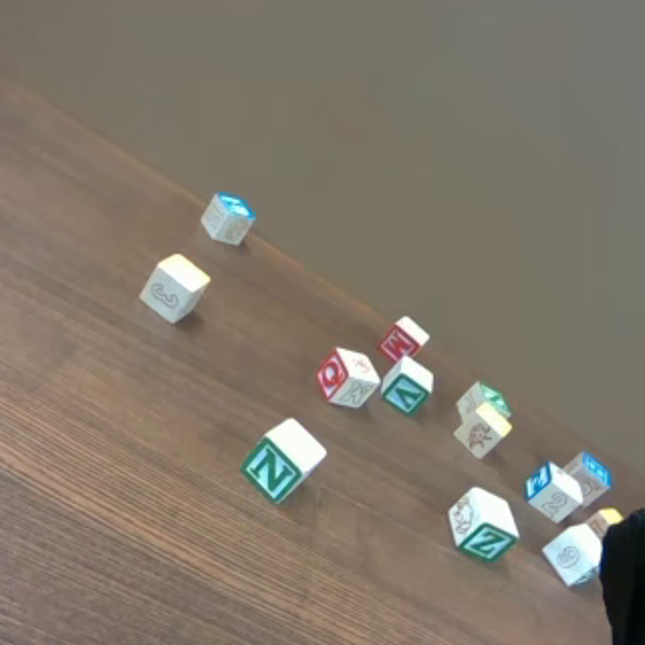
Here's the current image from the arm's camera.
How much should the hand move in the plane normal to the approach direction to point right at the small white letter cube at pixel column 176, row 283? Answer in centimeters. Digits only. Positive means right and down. (-8.4, 9.5)
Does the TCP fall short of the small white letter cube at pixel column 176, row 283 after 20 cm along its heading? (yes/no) Yes
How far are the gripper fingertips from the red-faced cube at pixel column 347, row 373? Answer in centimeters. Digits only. 36.3
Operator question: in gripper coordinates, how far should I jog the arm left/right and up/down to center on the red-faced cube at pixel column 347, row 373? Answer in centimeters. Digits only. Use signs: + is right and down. (2.8, 16.6)
